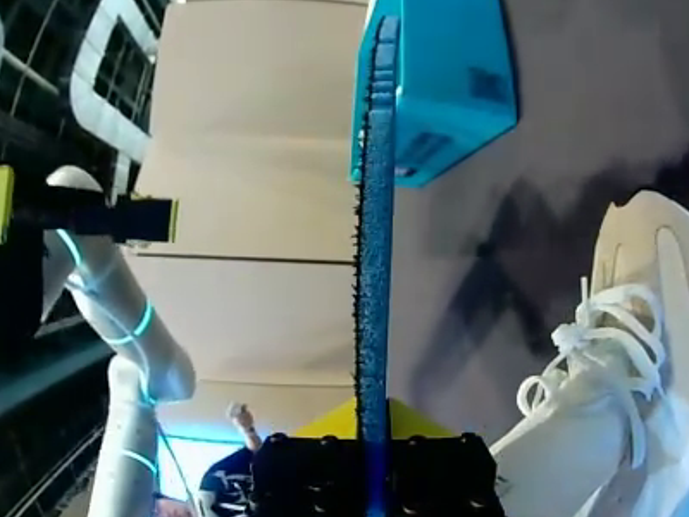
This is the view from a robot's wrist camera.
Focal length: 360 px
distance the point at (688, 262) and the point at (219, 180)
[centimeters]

Best guess: 181.1 centimetres.

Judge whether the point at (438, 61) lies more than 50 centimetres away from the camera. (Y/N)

N.

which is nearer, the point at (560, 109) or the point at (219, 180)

Should be the point at (560, 109).

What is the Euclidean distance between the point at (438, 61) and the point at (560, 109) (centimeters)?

My estimate is 14.1 centimetres.

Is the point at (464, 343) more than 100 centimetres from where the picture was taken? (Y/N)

N.

